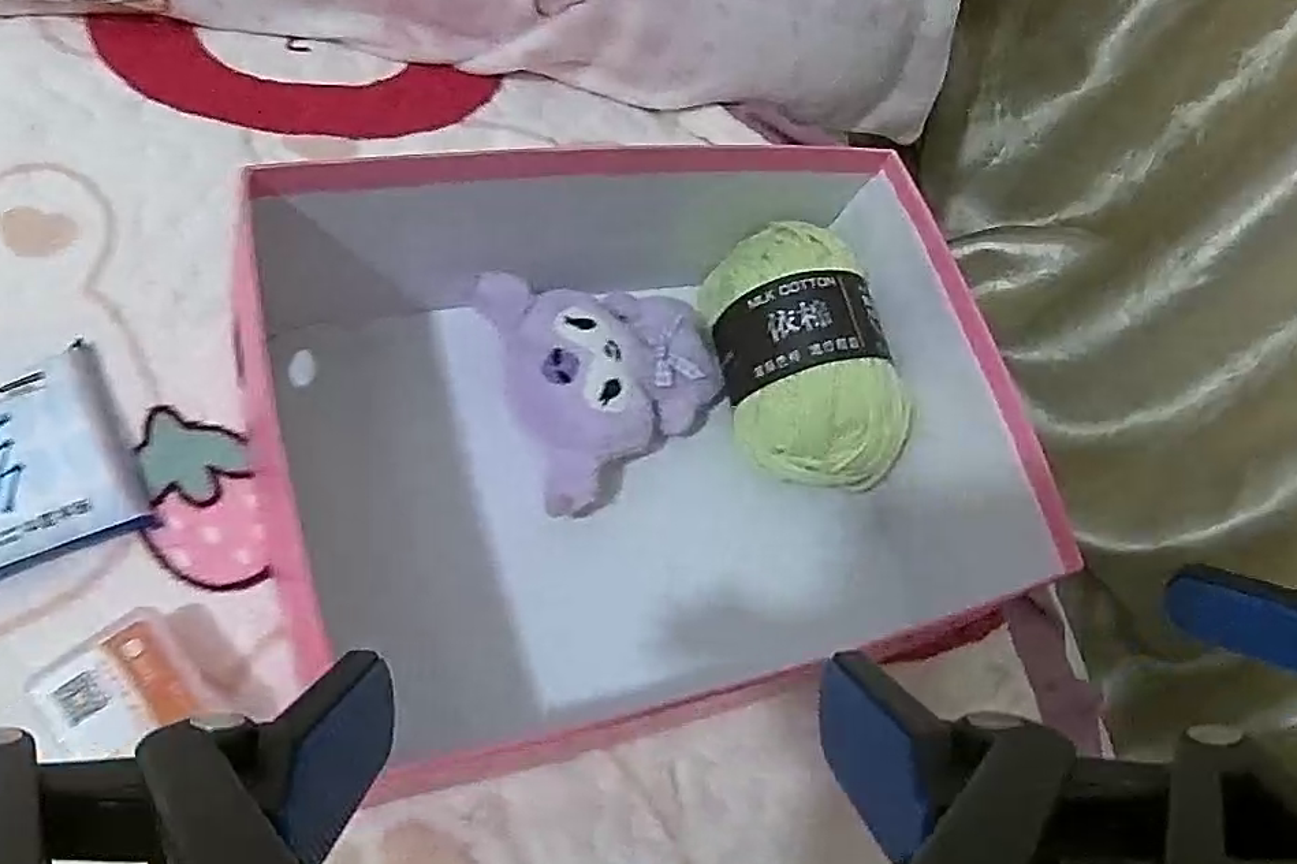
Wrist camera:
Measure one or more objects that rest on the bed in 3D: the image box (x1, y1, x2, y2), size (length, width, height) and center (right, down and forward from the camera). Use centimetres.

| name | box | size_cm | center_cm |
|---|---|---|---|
| pink white box | [236, 148, 1080, 797] | [29.6, 21.0, 10.5] | [-0.1, 0.1, 38.8] |

